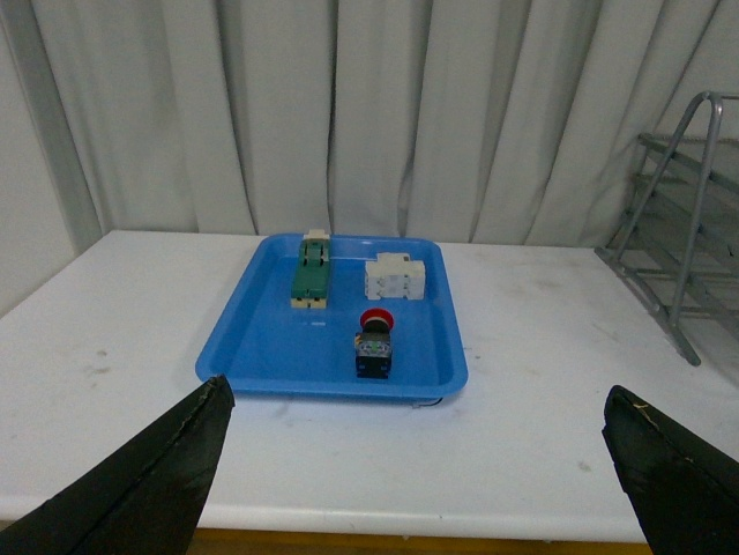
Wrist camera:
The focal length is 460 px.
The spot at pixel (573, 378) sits 48.5 cm from the camera.
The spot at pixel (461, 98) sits 61.4 cm from the camera.
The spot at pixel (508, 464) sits 39.1 cm from the camera.
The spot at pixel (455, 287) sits 63.6 cm from the camera.
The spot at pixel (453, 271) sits 67.4 cm from the camera.
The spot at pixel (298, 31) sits 57.2 cm from the camera.
